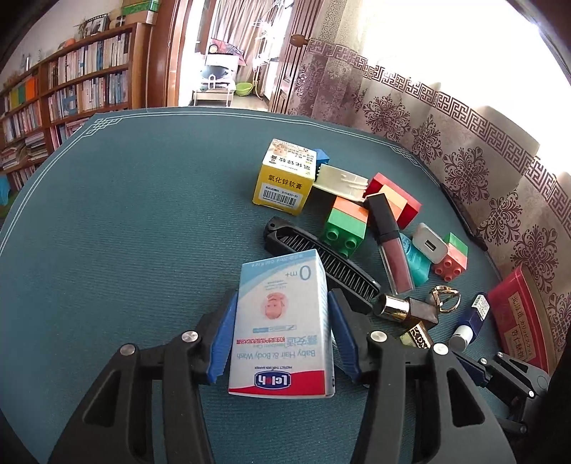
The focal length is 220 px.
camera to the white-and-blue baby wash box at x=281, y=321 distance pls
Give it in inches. 3.8 in
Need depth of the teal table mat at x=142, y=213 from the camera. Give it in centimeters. 16.1 cm
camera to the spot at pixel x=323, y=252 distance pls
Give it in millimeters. 163 mm
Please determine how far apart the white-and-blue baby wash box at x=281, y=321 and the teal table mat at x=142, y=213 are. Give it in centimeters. 14.9 cm
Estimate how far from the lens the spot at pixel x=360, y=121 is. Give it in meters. 0.560 m
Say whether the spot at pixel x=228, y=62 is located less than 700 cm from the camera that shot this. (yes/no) yes
